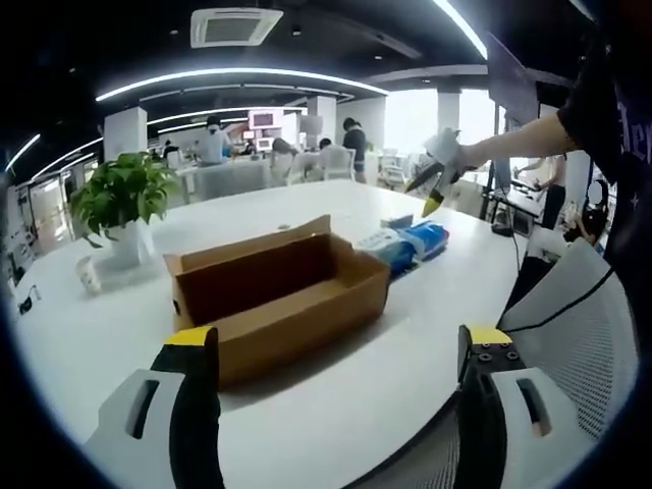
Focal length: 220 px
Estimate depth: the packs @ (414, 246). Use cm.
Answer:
Close to 45.8 centimetres.
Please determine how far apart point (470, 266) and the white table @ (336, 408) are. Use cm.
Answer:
Around 44.4 centimetres, point to point.
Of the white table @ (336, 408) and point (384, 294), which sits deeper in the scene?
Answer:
Point (384, 294) is the more distant one.
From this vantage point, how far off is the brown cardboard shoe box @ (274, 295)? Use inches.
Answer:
Around 14.3 inches.
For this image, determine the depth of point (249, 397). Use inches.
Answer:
Point (249, 397) sits about 7.4 inches away.
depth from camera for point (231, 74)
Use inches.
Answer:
Point (231, 74) sits about 135.9 inches away.
